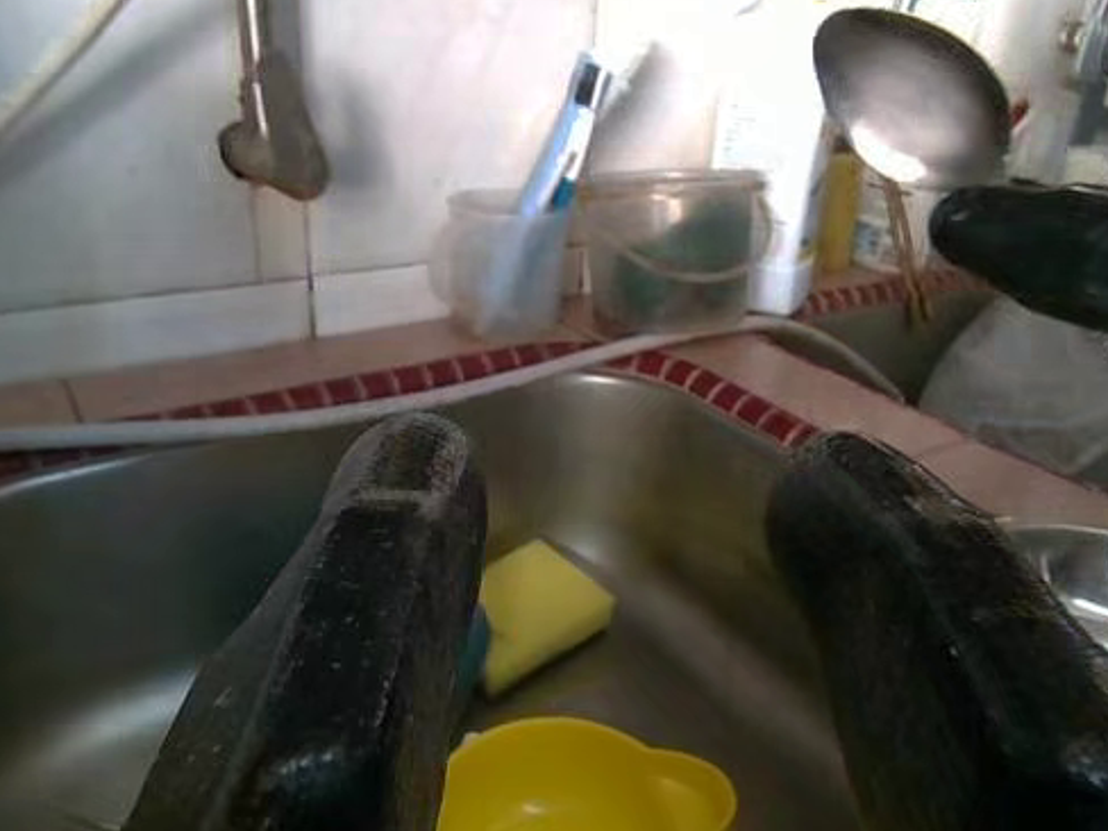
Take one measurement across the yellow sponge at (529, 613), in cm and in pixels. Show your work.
True size ≈ 6.7 cm
Edge pixels: (497, 561), (556, 656)
Size in the image = √((556 - 497)² + (656 - 561)²) = 112 px
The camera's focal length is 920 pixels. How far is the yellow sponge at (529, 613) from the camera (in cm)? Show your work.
Distance from the camera = focal length × true size / size in the image = 920 × 6.7 / 112 = 55.0 cm
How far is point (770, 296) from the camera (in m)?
0.603
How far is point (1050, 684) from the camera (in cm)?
6.2
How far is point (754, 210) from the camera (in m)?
0.551
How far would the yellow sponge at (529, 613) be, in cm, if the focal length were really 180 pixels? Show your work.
Distance from the camera = focal length × true size / size in the image = 180 × 6.7 / 112 = 10.8 cm
